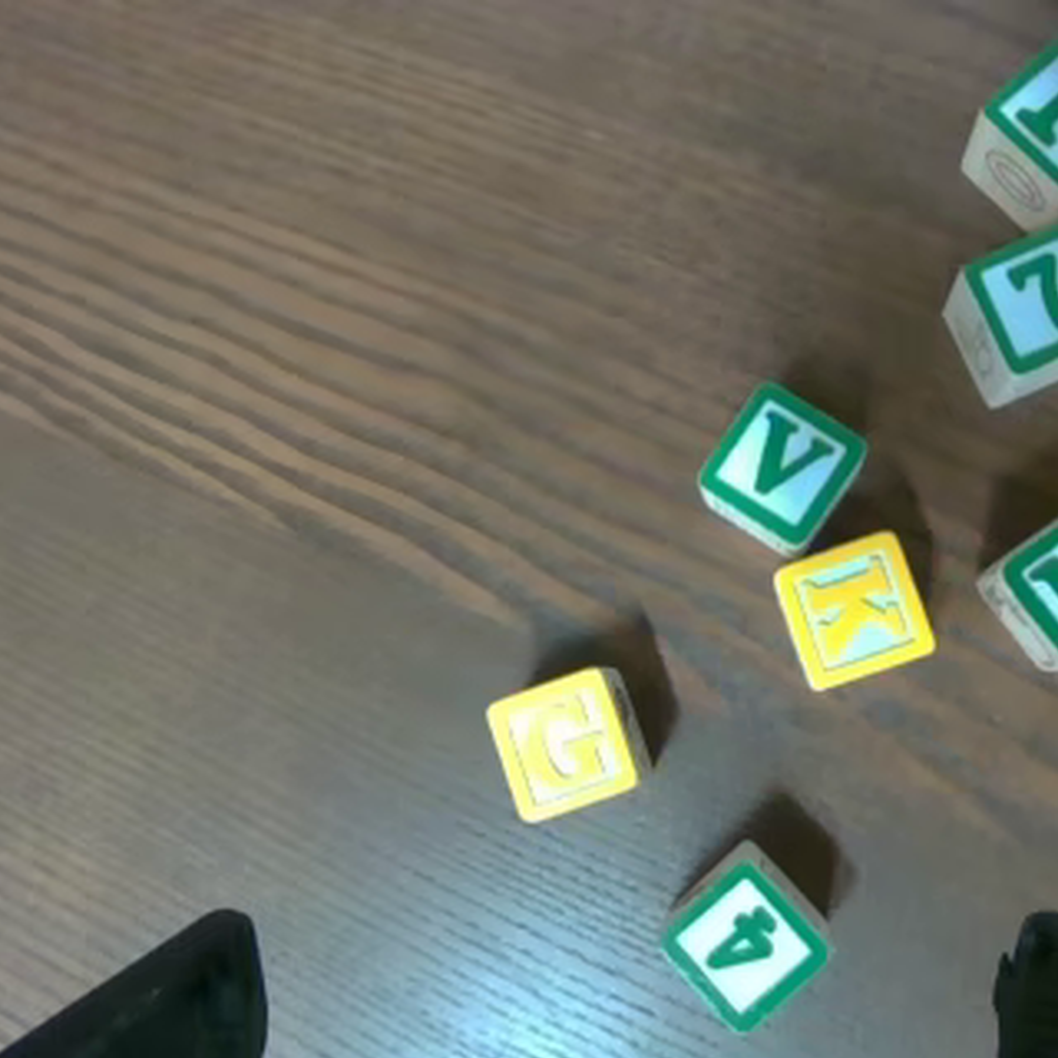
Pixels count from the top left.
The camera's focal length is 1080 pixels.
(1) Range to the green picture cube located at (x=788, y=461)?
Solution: 25.5 cm.
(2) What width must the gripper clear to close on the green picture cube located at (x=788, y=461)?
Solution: 3.0 cm.
